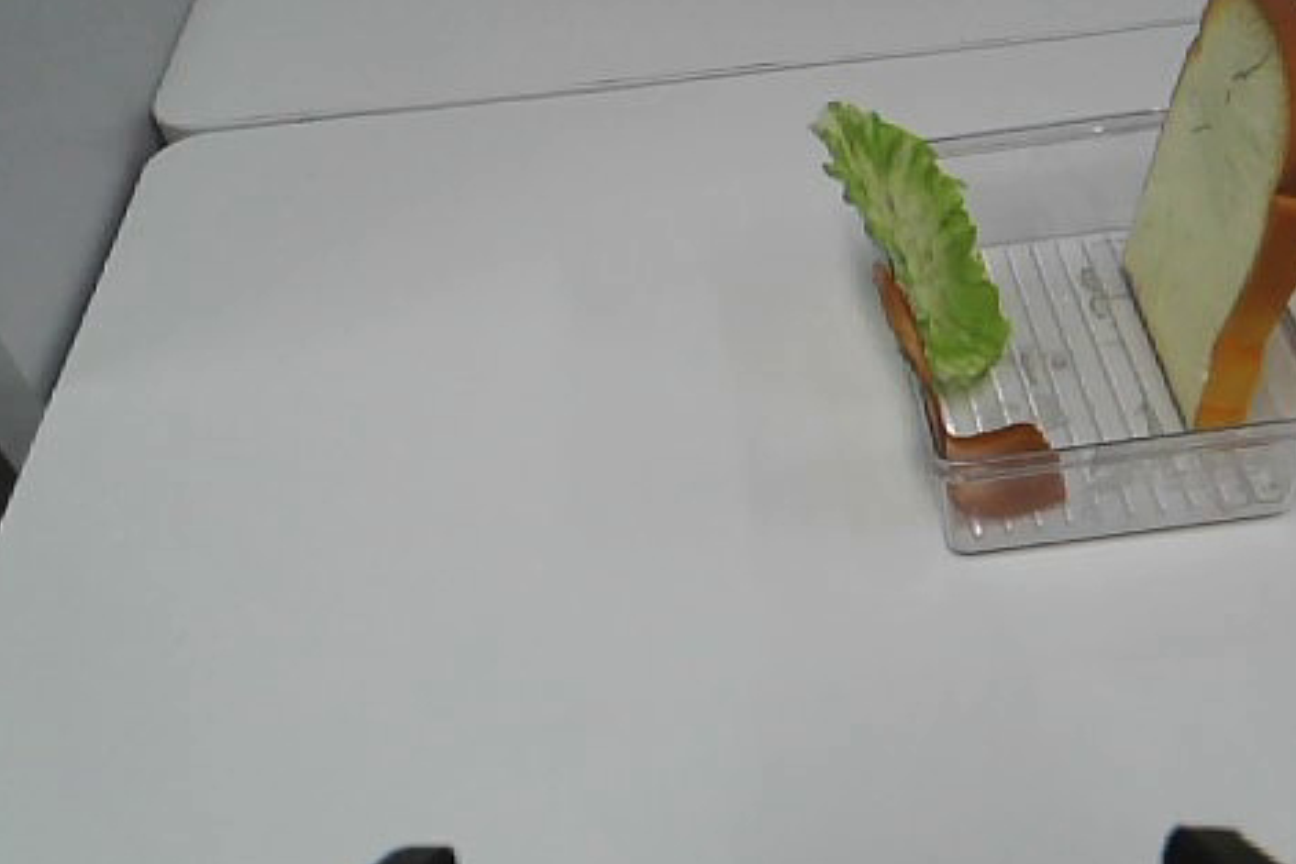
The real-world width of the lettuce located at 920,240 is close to 36 mm.
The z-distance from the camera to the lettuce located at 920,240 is 511 mm.
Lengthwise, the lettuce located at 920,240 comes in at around 110 mm.
